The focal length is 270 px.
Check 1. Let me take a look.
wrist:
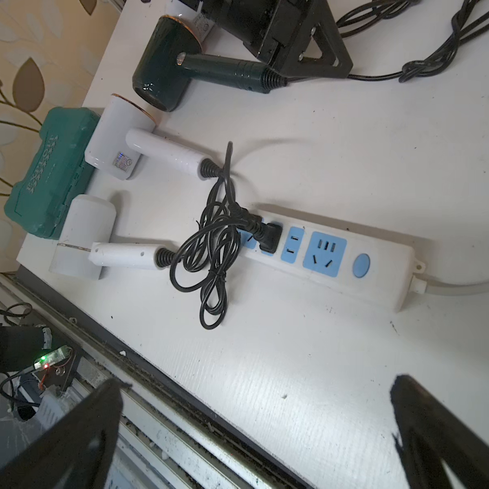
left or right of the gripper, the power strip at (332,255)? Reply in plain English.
To bring the tool in line with the power strip at (332,255), nudge it right.
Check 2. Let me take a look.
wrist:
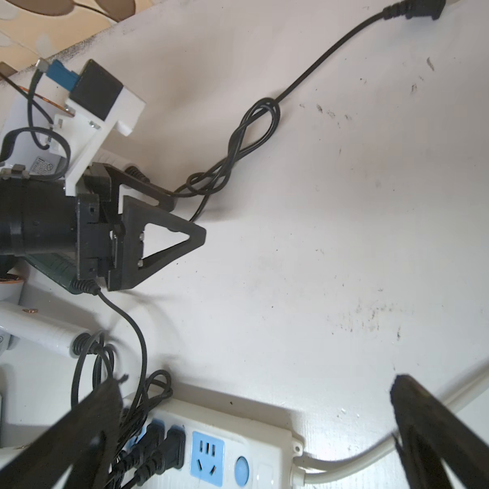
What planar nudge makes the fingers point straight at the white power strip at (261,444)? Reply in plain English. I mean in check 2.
In the wrist camera view, aligning the jaws with the white power strip at (261,444) takes a move of 8 mm right and 148 mm down.
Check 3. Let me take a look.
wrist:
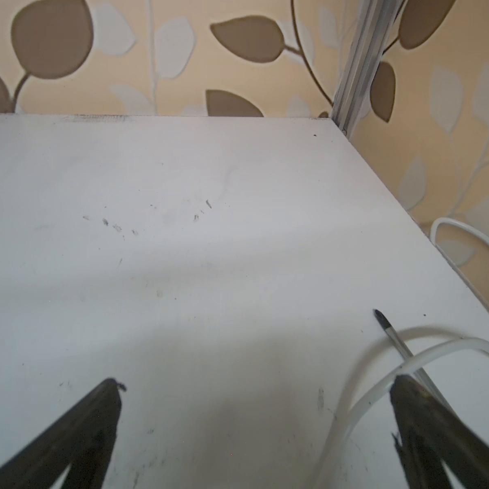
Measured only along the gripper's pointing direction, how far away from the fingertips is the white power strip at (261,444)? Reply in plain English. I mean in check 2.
Ignoring sideways offset, the white power strip at (261,444) is ahead of the fingertips along the approach axis by 66 mm.
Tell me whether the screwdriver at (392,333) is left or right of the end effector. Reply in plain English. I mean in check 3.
The screwdriver at (392,333) lies to the gripper's right.
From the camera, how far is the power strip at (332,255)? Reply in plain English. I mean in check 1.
Seen from the camera, the power strip at (332,255) lies at a depth of 242 mm.
